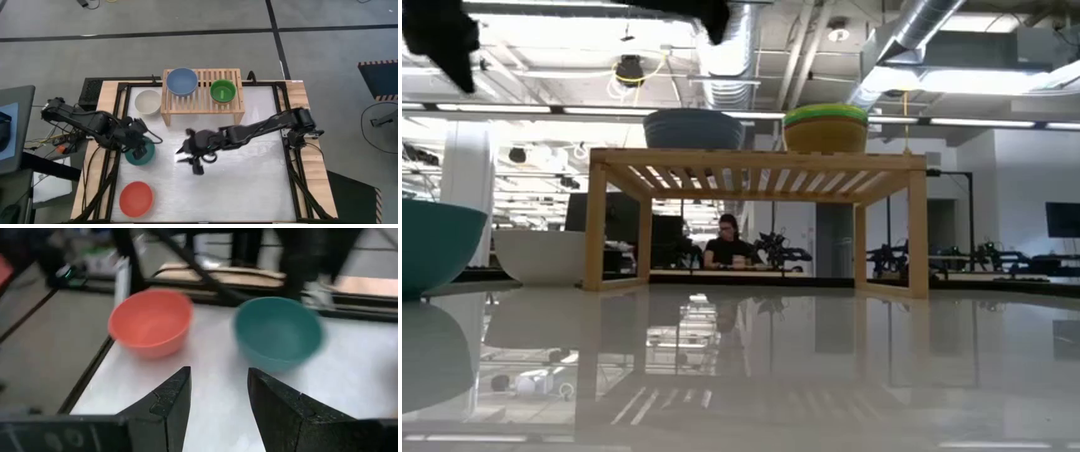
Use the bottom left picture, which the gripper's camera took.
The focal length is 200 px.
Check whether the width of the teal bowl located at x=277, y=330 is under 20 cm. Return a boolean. true
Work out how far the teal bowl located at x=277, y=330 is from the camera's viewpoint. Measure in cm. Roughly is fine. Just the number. 40
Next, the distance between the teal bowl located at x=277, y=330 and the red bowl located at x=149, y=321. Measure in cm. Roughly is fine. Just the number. 27
